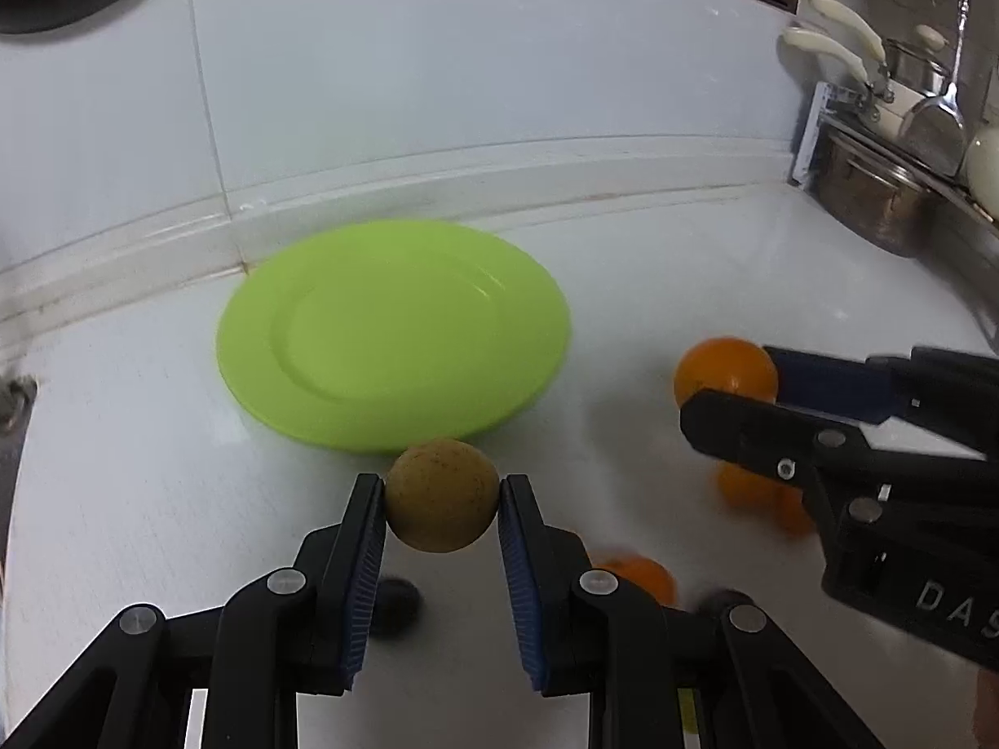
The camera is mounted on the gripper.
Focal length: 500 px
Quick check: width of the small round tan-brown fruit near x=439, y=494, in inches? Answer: 1.0 inches
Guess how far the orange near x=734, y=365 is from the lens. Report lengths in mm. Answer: 141 millimetres
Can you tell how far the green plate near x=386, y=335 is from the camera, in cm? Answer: 31.0 centimetres
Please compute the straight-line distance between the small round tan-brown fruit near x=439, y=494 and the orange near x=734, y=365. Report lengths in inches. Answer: 4.1 inches
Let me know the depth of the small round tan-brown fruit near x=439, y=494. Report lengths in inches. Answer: 4.1 inches
